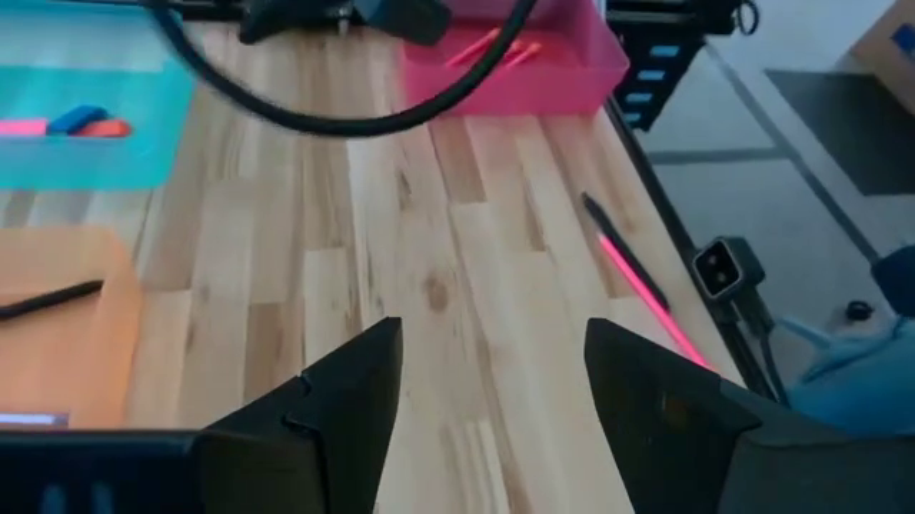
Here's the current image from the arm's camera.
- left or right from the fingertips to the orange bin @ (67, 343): Left.
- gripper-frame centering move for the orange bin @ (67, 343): Left: 297 mm; down: 115 mm.
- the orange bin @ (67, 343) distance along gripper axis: 196 mm.
